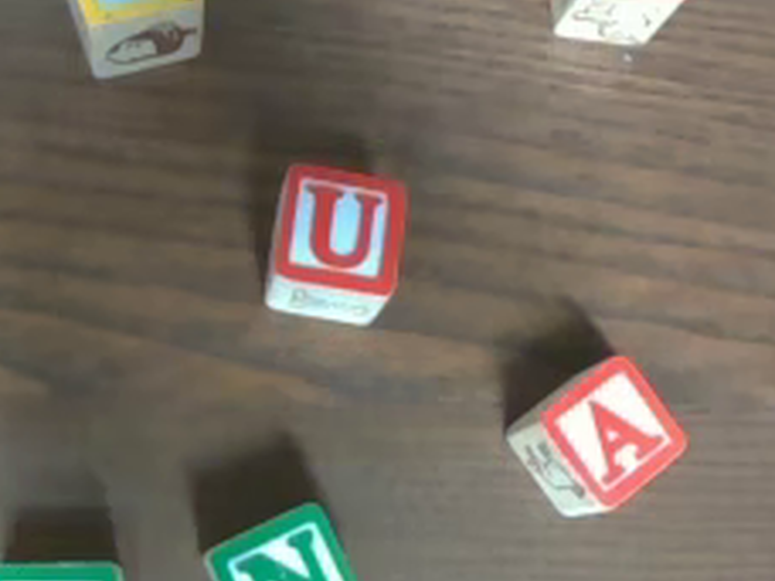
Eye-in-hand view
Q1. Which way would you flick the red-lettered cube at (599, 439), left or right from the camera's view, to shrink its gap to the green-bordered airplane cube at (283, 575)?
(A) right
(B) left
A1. B

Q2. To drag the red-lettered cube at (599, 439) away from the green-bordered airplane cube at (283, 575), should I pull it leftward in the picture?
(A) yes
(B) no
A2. B

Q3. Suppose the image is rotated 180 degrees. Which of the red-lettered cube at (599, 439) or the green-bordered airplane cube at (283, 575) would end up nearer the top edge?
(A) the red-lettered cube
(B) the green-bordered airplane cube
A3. B

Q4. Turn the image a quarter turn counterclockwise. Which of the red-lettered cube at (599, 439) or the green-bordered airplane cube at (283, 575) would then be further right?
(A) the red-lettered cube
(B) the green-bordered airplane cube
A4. B

